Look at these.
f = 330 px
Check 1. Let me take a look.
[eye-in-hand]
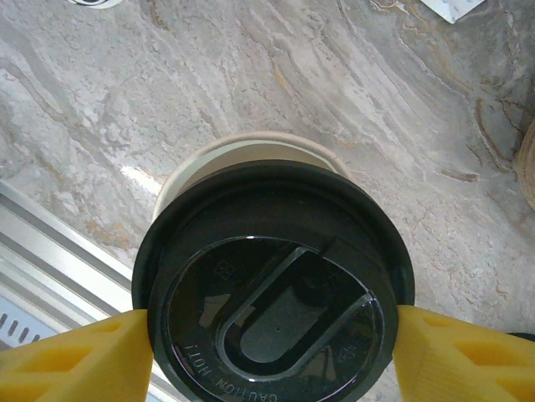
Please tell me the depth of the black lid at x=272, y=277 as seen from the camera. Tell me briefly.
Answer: It's about 0.085 meters away.
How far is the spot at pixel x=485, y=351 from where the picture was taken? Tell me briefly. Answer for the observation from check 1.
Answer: 0.071 meters or so.
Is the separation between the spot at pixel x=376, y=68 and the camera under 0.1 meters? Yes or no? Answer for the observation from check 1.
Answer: no
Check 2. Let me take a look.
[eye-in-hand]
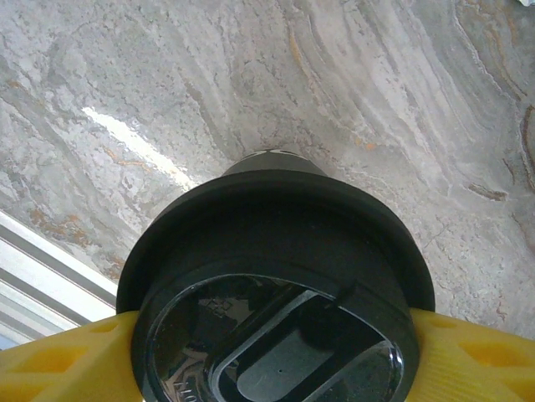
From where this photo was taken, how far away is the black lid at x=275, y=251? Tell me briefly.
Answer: I'd estimate 0.073 meters.
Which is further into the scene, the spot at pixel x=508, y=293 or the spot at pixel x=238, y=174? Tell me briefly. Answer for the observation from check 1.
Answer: The more distant is the spot at pixel x=508, y=293.
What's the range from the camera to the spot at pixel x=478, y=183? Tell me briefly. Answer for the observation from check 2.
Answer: Looks like 0.188 meters.
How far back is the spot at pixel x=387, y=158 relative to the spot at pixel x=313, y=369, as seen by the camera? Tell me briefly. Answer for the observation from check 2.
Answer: I'd say 0.098 meters.
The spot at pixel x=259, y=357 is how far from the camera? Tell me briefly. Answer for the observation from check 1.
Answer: 0.093 meters, roughly.
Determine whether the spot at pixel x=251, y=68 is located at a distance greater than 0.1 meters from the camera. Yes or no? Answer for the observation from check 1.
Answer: yes
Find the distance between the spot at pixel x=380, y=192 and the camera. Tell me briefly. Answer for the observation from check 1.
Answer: I'd estimate 0.226 meters.
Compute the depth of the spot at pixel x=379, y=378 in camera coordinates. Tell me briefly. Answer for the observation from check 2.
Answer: Somewhere near 0.080 meters.
